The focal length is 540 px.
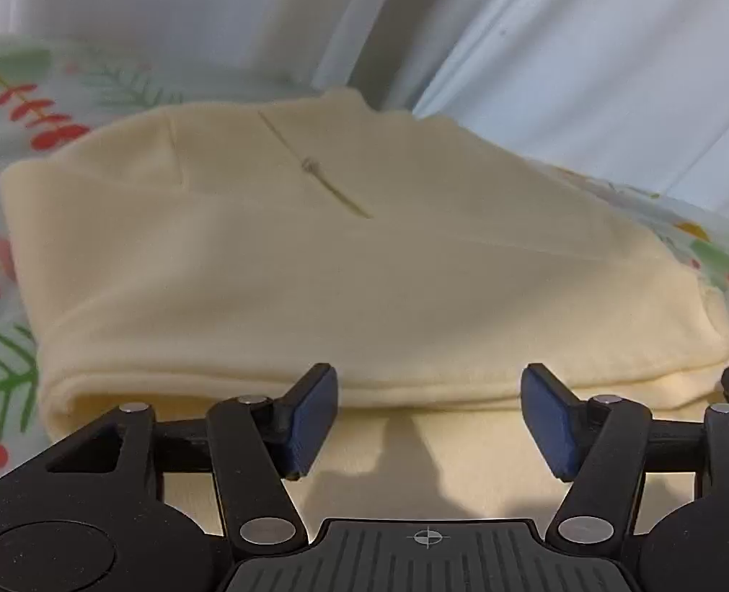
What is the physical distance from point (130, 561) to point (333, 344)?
7.31 inches

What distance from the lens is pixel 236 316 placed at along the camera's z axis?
0.758ft

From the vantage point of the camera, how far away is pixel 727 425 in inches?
3.08

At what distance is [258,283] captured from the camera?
9.71 inches

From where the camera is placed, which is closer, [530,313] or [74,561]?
[74,561]

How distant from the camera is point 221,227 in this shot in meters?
0.257

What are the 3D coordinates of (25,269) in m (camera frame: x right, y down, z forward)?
(-0.145, -0.007, 0.197)

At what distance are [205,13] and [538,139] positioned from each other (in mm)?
325

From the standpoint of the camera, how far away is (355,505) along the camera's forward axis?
0.199 metres

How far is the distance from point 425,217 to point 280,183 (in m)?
0.091

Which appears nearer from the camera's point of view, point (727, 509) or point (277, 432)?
point (727, 509)

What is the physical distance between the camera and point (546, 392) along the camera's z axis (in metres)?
0.119

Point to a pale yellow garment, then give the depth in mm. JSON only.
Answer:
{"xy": [352, 274], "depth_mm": 273}

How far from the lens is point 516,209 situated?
1.200ft

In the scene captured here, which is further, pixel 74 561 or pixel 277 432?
pixel 277 432

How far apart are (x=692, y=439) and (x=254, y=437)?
0.255 ft

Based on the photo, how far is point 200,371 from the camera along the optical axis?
0.208m

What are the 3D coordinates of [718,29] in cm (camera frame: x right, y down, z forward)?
(32.5, -24.4, 37.7)
